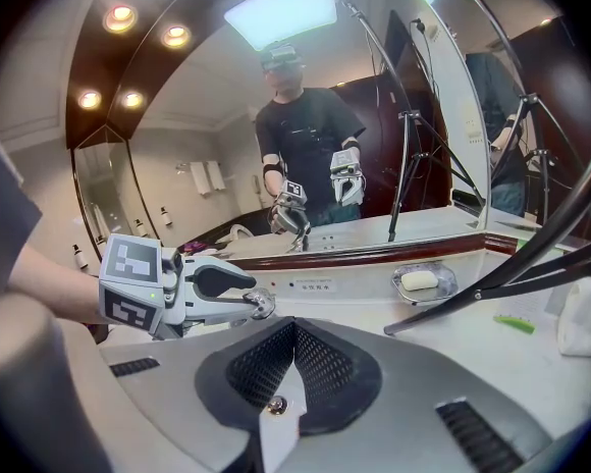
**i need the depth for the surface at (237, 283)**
9.3 in.

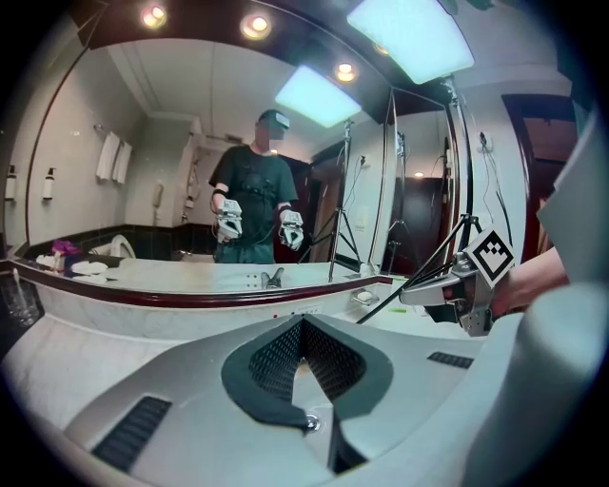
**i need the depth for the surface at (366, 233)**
38.6 in.

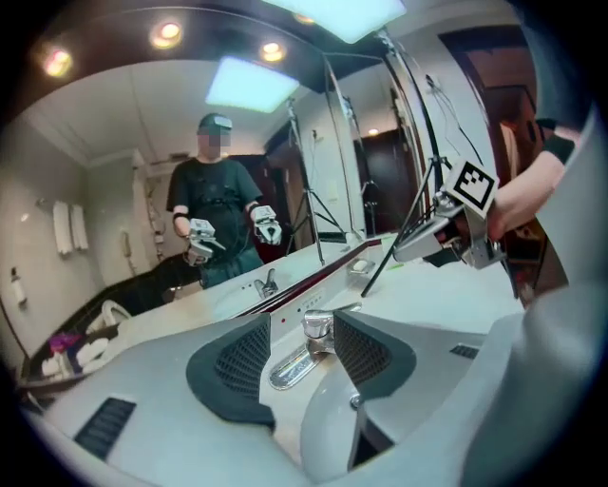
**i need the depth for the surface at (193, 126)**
44.9 in.

